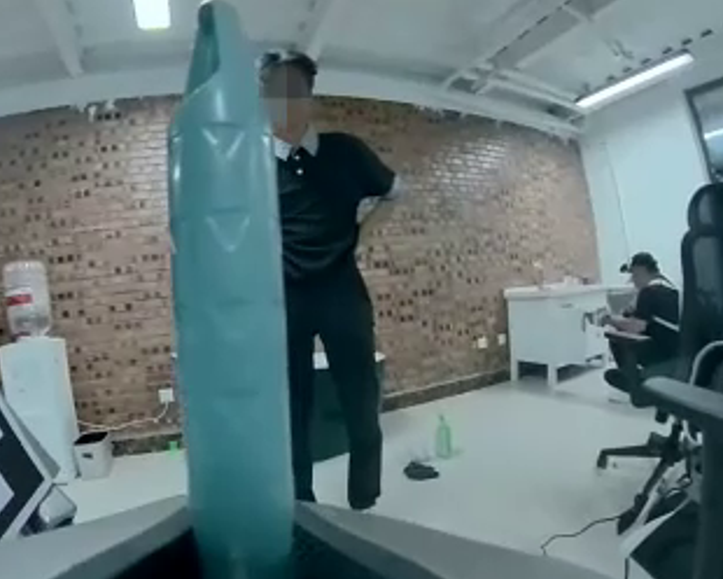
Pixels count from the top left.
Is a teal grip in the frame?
Yes
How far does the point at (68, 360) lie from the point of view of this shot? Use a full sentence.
The point at (68, 360) sits 1.67 metres from the camera.
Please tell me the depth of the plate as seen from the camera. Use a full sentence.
There isn't a plate in this view.
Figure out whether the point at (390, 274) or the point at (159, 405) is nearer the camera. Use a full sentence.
Looking at the point at (159, 405) and the point at (390, 274), what sits nearer the lens is the point at (159, 405).
